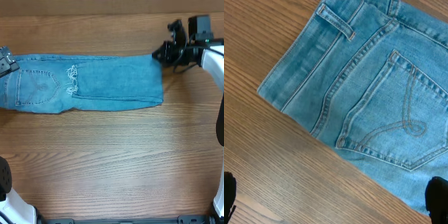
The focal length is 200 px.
I want to know how far the pocket near (x=400, y=112) is from the camera. Report lengths in m.
Looks like 0.285 m.
What left-right shift would put the TCP in line with the pocket near (x=400, y=112) (m)?
0.096 m right or so.
